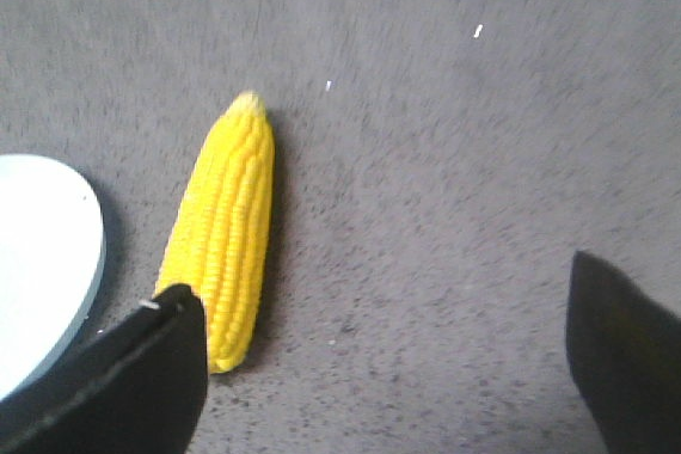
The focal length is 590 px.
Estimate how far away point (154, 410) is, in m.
0.093
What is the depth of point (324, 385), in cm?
29.0
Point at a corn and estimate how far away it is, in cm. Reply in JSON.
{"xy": [219, 239], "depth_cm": 29.8}
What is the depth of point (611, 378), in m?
0.099
